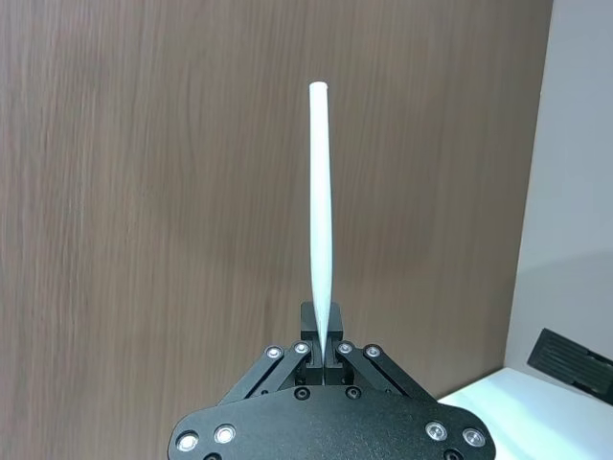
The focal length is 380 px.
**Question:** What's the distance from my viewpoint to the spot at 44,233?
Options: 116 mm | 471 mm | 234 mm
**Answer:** 234 mm

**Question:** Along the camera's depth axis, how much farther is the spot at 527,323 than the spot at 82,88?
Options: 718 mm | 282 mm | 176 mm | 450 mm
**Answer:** 450 mm

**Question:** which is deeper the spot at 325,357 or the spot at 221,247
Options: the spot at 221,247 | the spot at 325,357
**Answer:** the spot at 221,247

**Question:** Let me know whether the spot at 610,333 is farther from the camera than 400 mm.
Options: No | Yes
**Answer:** Yes

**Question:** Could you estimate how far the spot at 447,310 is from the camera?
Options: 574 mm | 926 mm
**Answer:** 574 mm

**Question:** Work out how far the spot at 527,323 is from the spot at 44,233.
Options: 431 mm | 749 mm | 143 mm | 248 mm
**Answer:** 749 mm

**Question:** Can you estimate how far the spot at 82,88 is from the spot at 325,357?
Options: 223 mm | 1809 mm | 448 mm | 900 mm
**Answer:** 223 mm

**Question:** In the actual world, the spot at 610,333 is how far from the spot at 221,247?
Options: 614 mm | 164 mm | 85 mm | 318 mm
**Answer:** 614 mm

